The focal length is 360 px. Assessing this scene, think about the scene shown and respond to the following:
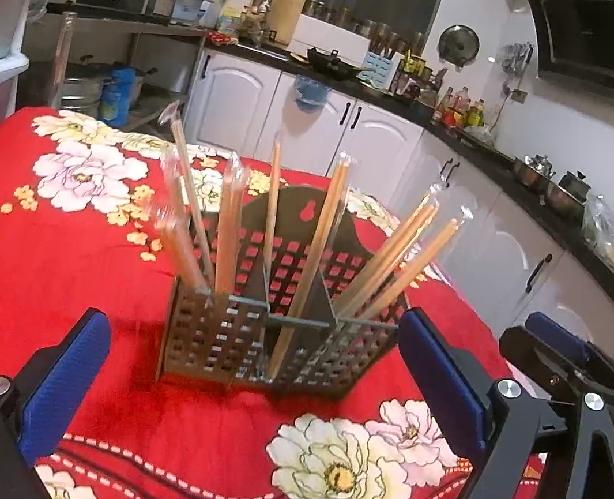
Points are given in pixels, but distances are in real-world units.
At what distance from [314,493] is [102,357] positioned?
0.210 metres

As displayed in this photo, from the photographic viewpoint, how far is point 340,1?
6.501 feet

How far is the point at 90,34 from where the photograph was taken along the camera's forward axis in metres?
1.046

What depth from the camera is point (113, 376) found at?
235 mm

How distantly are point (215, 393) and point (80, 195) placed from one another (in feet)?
0.991

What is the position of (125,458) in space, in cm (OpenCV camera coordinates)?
(-11.6, 14.8, 19.0)

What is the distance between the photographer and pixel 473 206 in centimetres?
126.5

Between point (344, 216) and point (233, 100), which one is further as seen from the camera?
point (233, 100)

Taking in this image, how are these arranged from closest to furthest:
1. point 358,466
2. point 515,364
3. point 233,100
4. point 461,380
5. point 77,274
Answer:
point 461,380 → point 515,364 → point 358,466 → point 77,274 → point 233,100

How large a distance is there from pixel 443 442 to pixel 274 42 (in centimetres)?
226.6

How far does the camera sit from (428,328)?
9.9 centimetres

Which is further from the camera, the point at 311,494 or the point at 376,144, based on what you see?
the point at 376,144

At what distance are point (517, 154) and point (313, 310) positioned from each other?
198.4cm

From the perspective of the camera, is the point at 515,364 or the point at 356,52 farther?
the point at 356,52

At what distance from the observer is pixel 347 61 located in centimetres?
207.1

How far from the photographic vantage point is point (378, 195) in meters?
2.013

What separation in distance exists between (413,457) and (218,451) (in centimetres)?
18.2

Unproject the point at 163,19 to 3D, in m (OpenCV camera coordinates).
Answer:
(-0.475, -0.796, 0.973)

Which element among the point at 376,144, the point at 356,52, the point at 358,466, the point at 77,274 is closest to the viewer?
the point at 358,466

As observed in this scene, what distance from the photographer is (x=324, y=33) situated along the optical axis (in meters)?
1.990

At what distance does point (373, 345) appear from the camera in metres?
0.277

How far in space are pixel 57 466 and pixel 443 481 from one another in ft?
1.049

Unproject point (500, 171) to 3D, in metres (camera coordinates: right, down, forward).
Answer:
(0.710, -0.261, 1.133)
